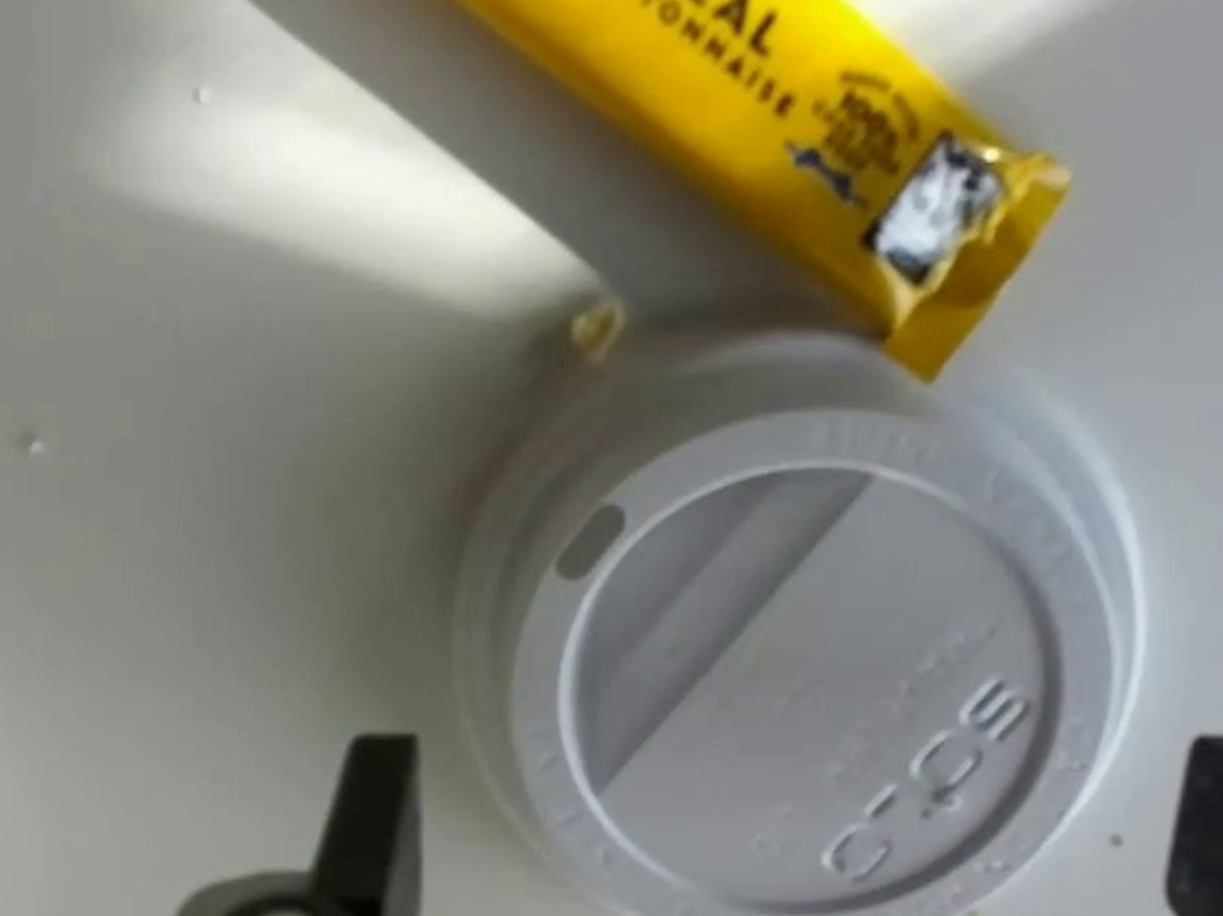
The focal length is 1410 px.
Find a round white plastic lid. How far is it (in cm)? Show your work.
Position in the image: (826, 673)
Edge pixels: (477, 512), (1097, 781)
Apparent size = √((1097 - 477)² + (781 - 512)²) = 676 px
Actual size ≈ 9.1 cm
Distance from the camera = focal length · actual size / apparent size = 1410 · 9.1 / 676 = 19.0 cm
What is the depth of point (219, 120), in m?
0.171
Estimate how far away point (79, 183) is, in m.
0.175
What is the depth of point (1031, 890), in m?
0.207
